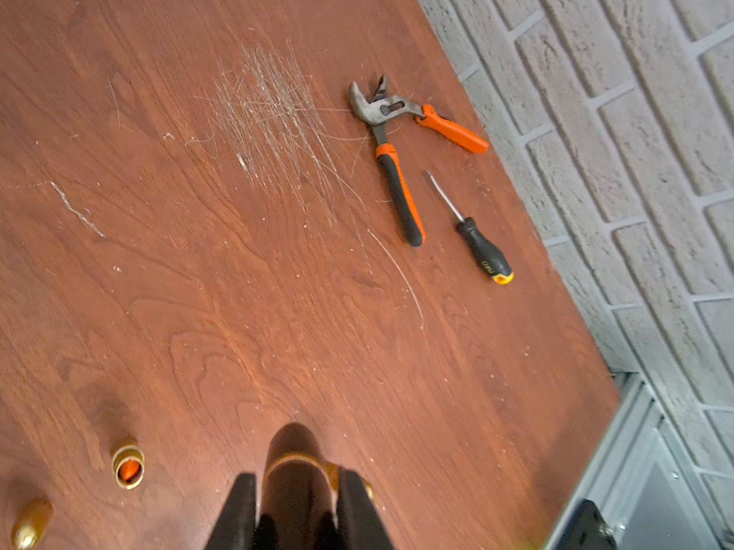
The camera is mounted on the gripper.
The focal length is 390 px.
> Seen from the camera, which is farther off, the point at 613,86 or the point at 162,406? Answer in JSON.
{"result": "point at 613,86"}
> What's the spatial distance between the point at 59,485 and the point at 79,498 in cm? Answer in JSON.
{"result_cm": 1.6}
> Find the depth of the screwdriver @ 475,241. Answer in cm. Answer in JSON.
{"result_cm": 49.9}
> Camera distance of the point at 208,40 in cm? Answer in JSON.
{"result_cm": 34.5}
